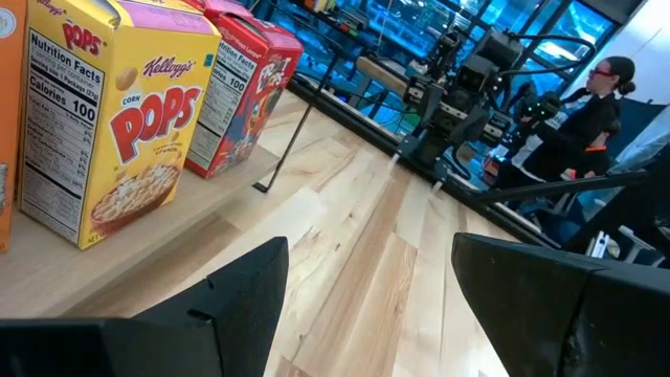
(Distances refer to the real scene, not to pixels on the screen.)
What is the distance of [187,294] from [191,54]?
0.152 metres

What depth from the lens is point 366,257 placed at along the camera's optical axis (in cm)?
38.1

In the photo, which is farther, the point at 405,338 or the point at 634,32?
the point at 634,32

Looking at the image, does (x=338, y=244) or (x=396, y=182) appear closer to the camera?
(x=338, y=244)

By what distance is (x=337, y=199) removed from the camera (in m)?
0.454

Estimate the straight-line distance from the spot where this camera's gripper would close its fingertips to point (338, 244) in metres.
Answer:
0.267

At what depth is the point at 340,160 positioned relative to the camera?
568 mm

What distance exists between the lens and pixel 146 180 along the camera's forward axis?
200 mm

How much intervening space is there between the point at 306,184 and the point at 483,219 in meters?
0.413

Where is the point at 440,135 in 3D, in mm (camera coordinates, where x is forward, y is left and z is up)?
(697, -210, 116)

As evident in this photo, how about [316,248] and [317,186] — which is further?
[317,186]

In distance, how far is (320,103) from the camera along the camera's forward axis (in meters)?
0.752

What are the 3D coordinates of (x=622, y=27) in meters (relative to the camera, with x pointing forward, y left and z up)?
(3.112, -2.637, 1.523)

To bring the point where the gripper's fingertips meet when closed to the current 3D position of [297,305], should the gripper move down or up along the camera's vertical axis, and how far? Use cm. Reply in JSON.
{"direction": "down", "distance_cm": 7.4}

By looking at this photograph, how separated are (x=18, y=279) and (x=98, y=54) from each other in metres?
0.108

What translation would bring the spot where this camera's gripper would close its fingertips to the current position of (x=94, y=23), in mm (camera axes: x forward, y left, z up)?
(20, 104, 84)

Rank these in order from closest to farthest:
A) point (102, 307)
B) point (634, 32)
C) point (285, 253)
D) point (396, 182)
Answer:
point (285, 253), point (102, 307), point (396, 182), point (634, 32)

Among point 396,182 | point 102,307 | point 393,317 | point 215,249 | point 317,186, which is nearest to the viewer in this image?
point 102,307

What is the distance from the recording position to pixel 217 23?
0.230m

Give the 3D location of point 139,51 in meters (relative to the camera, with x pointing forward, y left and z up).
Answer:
(0.146, 0.086, 0.061)

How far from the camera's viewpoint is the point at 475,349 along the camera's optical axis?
1.120 feet

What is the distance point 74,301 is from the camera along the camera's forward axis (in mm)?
163

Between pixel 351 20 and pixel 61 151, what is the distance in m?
3.353

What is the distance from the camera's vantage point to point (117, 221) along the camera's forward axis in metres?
0.195

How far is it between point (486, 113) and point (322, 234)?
0.347 metres

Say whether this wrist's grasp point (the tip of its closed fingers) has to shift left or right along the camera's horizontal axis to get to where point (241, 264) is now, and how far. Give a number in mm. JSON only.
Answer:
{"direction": "left", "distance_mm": 34}

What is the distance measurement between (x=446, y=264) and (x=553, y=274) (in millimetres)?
409
